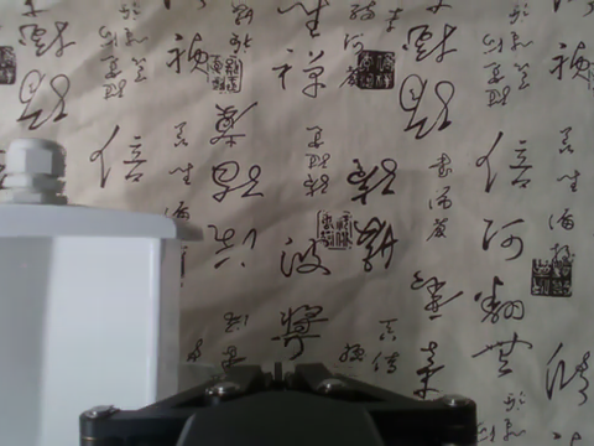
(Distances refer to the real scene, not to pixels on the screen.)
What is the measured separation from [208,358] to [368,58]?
26.9 centimetres

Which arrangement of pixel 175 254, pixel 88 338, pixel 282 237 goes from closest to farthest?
pixel 175 254
pixel 88 338
pixel 282 237

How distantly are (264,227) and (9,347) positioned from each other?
195 millimetres

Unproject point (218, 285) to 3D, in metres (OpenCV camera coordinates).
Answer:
(-0.062, 0.049, 0.440)

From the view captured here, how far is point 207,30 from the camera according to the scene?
1.431 feet

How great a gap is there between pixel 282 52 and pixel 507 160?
0.20 meters

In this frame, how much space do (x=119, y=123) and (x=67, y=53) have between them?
0.07 metres

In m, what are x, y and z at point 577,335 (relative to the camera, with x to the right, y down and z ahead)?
(0.219, 0.088, 0.444)

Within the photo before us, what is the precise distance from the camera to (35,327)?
0.33 metres

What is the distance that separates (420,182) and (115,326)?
0.25 m

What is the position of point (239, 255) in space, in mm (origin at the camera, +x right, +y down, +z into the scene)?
(-46, 26, 441)

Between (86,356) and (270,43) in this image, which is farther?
(270,43)

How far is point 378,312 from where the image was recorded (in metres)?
0.44

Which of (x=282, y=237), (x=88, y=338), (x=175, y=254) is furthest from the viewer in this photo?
(x=282, y=237)

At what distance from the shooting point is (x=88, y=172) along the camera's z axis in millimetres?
442

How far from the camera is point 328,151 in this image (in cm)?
44.4

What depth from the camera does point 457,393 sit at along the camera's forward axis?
17.37 inches

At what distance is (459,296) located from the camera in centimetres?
44.3

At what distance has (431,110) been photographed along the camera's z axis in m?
0.45

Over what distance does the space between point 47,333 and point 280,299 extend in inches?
6.80

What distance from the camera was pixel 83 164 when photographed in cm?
44.2

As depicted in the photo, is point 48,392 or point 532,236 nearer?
point 48,392

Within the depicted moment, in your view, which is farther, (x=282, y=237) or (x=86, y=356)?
(x=282, y=237)
